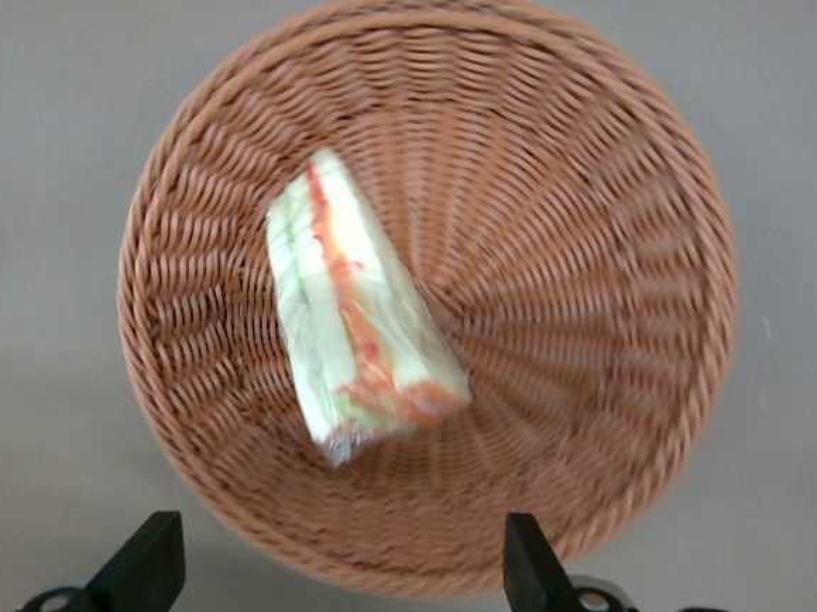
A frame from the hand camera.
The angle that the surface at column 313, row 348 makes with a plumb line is 38°.
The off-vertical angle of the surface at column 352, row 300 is 38°.
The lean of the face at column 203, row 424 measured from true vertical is 28°.
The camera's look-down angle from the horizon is 81°.
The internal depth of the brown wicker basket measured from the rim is 5.0 cm.
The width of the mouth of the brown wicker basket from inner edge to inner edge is 27.5 cm.
